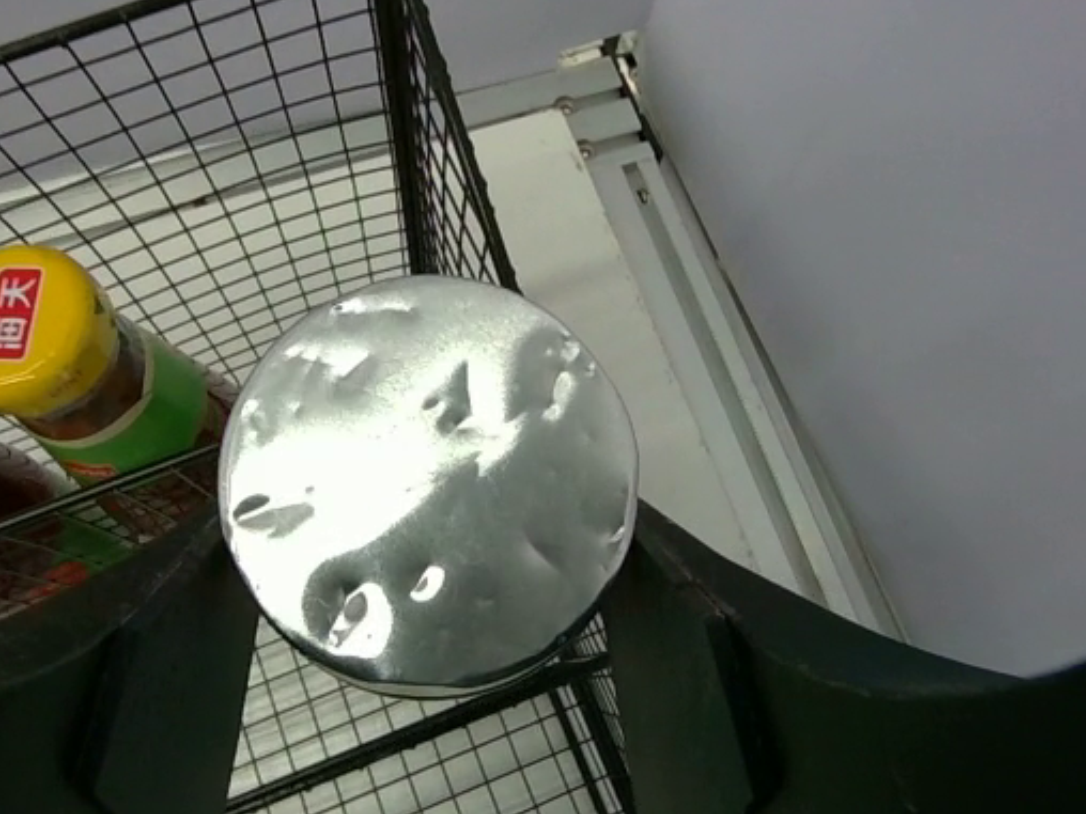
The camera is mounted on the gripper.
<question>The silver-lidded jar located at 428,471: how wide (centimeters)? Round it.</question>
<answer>6</answer>
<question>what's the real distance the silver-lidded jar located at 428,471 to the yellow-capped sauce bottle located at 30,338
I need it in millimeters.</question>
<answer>87</answer>
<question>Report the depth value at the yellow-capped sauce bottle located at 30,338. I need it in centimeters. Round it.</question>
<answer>16</answer>
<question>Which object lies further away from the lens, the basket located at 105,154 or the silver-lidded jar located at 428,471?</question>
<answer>basket</answer>
